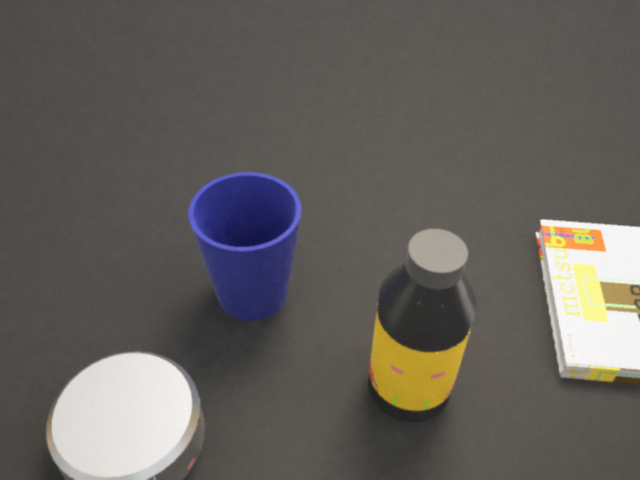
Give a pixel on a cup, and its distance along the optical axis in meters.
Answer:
(247,223), 0.472 meters

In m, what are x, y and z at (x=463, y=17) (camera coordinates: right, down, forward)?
(0.161, -0.250, 0.762)

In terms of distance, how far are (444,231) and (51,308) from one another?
285 mm

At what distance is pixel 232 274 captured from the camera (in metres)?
0.423

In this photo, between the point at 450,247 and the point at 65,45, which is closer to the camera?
the point at 450,247

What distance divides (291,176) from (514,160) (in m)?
0.196

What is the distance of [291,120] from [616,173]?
0.290m

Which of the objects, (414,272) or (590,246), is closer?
(414,272)

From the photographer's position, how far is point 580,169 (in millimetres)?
585

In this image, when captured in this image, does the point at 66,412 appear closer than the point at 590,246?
Yes

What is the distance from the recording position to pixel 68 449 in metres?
0.366

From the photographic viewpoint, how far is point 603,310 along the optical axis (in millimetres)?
462

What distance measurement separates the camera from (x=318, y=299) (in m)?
0.483

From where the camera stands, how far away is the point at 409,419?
416 millimetres

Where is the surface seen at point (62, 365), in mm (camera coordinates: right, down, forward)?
(-168, 82, 442)

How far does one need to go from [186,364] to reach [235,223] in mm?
101

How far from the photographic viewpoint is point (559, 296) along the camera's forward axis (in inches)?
18.47

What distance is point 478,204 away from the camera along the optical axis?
553mm
